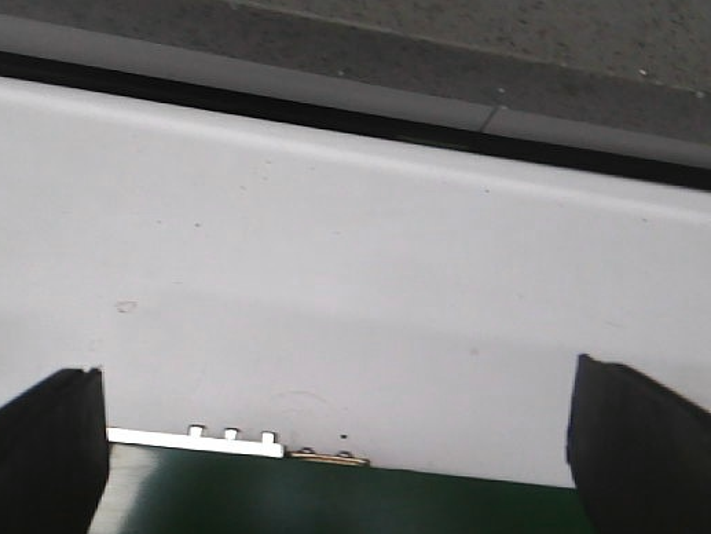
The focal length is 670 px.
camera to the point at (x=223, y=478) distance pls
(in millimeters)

It's 255 mm away.

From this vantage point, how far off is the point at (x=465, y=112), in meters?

About 0.371 m from the camera.

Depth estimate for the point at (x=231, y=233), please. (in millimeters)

Looks like 357 mm.

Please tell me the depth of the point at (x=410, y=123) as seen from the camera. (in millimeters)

Looks like 400 mm.

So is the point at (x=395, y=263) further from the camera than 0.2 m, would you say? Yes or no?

yes

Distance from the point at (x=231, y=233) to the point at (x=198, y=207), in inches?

It's about 0.9 in.

